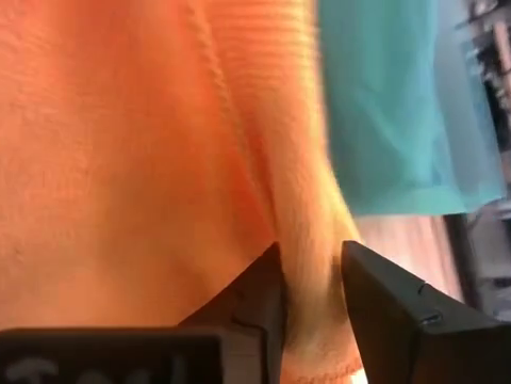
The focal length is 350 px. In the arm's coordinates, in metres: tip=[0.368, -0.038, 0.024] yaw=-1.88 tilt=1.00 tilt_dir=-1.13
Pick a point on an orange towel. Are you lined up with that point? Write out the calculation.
Orange towel: pixel (310, 230)
Spot straight below the gripper: (226, 257)
Offset right in the picture ≈ -0.015 m, ignoring height (the point only appears right of the landing spot because of the viewpoint)
Offset up in the picture ≈ 0.004 m
Picture right, in the arm's axes = (cos(yaw), sin(yaw)) = (cos(-1.88), sin(-1.88)) = (-0.304, -0.953)
Picture up, in the arm's axes = (-sin(yaw), cos(yaw)) = (0.953, -0.304)
Move = offset right · picture right + offset up · picture up = -0.015 · (-0.304, -0.953) + 0.004 · (0.953, -0.304) = (0.008, 0.013) m
Goal = tip + move = (0.368, -0.038) + (0.008, 0.013) = (0.376, -0.025) m
Length of the move = √(0.008² + 0.013²) = 0.015 m
Lined up (within 0.02 m)? 0.015 < 0.02, so yes
